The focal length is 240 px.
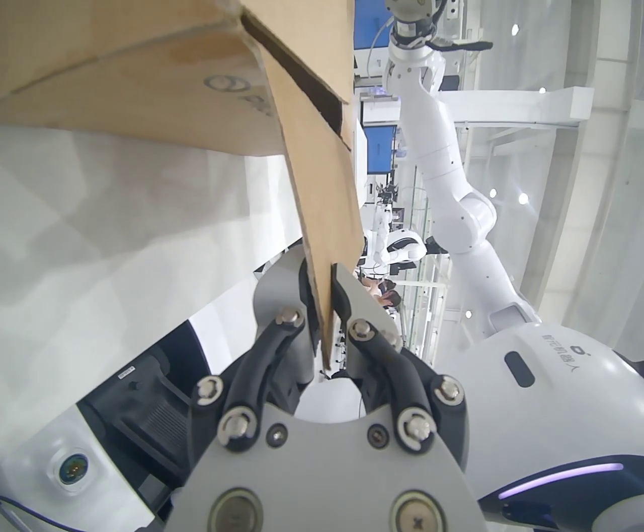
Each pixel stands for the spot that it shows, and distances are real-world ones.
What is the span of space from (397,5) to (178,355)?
925mm

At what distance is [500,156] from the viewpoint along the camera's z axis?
604.3 centimetres

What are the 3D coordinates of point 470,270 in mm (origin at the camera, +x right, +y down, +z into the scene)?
(305, 10, 516)

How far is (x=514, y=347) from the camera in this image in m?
0.37

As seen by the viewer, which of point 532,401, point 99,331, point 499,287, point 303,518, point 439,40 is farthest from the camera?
point 499,287

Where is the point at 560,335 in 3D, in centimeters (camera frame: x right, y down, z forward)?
(35.3, 10.5, 34.4)

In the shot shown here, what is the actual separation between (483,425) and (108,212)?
0.47 m

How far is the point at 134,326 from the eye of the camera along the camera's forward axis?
0.21m

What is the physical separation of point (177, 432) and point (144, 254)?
731 mm

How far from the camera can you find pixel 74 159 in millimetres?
155

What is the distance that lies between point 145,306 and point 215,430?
20.9cm

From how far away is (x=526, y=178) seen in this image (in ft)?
18.02

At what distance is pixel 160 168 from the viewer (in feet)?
0.74

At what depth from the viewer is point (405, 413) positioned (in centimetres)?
6.2

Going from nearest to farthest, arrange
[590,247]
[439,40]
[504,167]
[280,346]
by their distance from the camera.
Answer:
[280,346]
[439,40]
[590,247]
[504,167]

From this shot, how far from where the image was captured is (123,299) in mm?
198

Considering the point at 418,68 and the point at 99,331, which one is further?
the point at 418,68

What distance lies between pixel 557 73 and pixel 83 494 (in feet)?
24.30

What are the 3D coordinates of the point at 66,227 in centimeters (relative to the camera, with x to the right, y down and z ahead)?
(-18.2, -2.6, 15.5)

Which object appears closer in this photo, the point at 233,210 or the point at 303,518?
the point at 303,518

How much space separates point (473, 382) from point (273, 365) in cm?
40.2

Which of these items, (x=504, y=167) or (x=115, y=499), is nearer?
(x=115, y=499)

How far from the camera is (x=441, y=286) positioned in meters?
7.10
